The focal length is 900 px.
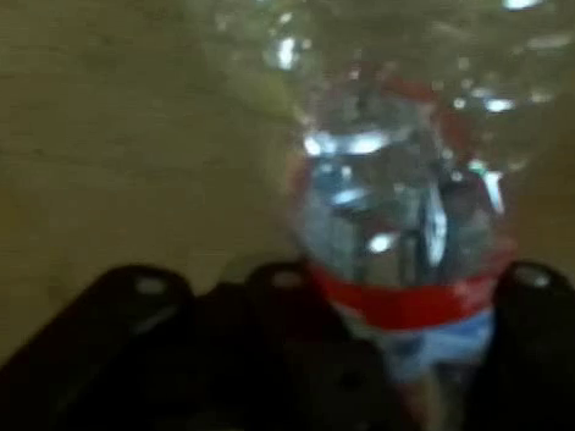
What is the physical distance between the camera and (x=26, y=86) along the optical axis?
8.97 inches

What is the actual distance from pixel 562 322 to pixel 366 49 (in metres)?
0.12

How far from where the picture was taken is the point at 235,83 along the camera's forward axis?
0.23 metres

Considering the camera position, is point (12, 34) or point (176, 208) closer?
point (12, 34)

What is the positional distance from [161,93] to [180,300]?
11.9cm

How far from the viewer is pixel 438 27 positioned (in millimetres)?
221

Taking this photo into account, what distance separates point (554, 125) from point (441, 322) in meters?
0.12

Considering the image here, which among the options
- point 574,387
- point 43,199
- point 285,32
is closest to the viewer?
point 574,387

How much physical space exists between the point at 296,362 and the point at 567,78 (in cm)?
15.9

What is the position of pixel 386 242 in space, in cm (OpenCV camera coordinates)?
(1.5, 0.4, 14.5)

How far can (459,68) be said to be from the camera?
0.752 feet

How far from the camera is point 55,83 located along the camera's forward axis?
0.23 metres

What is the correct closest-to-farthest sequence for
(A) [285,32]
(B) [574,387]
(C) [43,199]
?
1. (B) [574,387]
2. (A) [285,32]
3. (C) [43,199]

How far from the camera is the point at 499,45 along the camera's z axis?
0.23 metres

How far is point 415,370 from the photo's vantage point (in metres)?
0.14

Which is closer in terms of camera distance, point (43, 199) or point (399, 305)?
point (399, 305)

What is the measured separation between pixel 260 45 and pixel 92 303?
0.12m

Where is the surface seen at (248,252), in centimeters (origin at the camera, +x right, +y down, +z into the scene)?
(-1.1, 1.0, 25.5)

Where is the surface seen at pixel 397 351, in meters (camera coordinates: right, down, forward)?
(0.016, 0.020, 0.137)

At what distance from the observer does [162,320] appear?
117mm

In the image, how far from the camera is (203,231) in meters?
0.25

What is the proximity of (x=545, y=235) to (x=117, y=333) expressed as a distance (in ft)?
0.57

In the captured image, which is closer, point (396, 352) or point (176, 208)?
point (396, 352)
